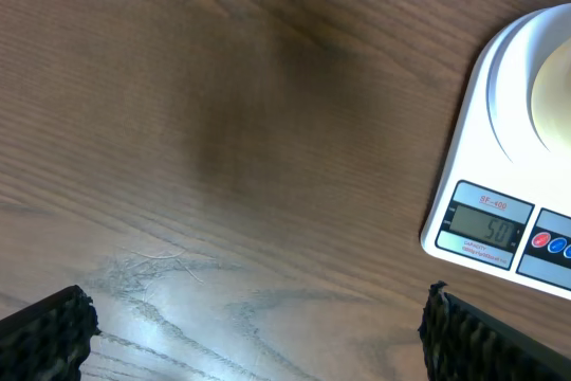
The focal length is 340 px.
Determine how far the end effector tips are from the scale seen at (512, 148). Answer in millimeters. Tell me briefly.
256 millimeters away.
